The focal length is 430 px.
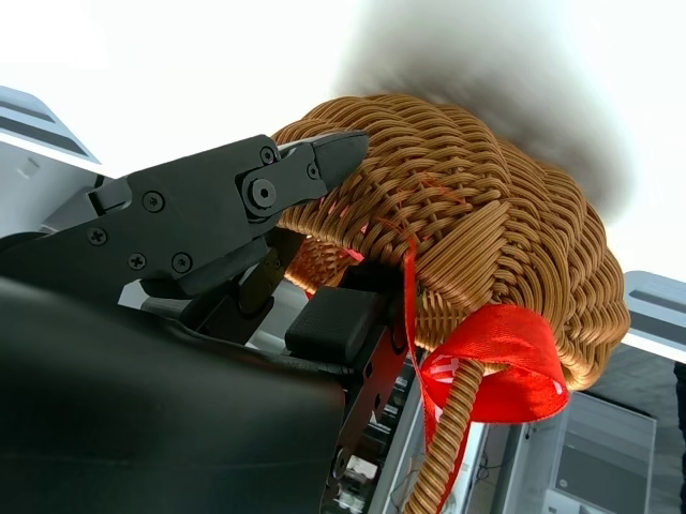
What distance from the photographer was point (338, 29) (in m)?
0.18

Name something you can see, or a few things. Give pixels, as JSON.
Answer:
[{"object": "red-ribboned handle", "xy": [482, 386]}]

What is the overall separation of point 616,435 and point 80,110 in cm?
243.7

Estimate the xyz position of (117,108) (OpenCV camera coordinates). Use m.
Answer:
(-0.172, -0.114, 0.316)

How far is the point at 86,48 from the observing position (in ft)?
0.88

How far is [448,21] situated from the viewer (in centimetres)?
16.3

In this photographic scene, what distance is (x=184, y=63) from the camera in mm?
247

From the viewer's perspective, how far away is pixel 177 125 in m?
0.31

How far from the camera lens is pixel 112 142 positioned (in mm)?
365

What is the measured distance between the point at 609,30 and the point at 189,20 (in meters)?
0.19

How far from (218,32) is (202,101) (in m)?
0.06

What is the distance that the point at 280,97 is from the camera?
9.38 inches

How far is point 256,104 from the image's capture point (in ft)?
0.83

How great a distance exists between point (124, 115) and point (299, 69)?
0.18 m

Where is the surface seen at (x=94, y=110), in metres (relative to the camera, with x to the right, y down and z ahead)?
(-0.198, -0.118, 0.330)
